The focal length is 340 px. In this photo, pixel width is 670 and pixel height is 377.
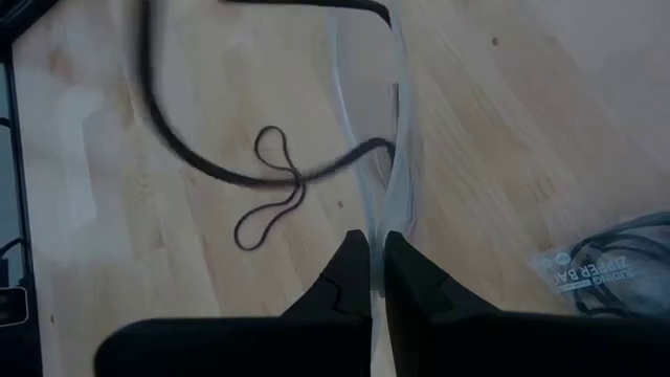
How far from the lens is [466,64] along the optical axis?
0.267m

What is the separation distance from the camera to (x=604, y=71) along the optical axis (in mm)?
231

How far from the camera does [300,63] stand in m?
0.324

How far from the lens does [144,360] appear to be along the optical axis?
35mm

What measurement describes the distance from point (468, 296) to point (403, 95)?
24.0 cm

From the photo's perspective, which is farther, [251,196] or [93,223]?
[93,223]

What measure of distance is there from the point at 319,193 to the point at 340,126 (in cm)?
6.1

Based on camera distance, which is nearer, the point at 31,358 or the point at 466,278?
the point at 466,278

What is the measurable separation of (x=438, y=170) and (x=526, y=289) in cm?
10.1

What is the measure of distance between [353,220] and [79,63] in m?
0.449

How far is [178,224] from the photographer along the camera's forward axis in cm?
34.2

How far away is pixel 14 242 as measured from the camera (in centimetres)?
42.9

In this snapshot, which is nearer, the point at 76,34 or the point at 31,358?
the point at 31,358

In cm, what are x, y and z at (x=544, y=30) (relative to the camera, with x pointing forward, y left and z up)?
(25.0, -15.5, 11.8)

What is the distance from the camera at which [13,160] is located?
1.539 ft

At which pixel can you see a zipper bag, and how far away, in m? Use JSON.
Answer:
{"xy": [602, 266], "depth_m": 0.189}

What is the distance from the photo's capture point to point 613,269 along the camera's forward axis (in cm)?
18.7

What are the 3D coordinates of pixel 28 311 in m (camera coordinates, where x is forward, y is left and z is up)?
(0.387, 0.354, -0.140)
